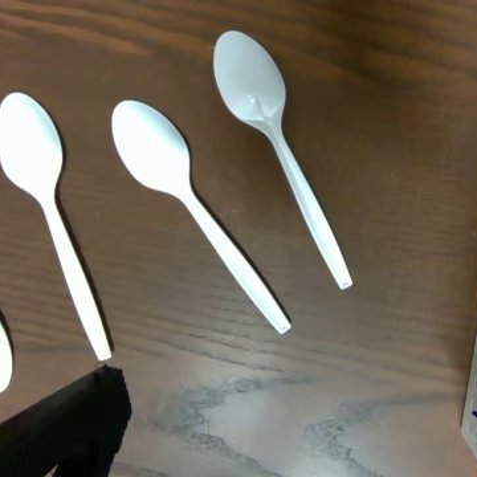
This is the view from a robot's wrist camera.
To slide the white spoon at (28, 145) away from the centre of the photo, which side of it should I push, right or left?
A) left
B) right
B)
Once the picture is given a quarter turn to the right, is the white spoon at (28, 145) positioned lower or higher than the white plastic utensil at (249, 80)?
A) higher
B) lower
A)
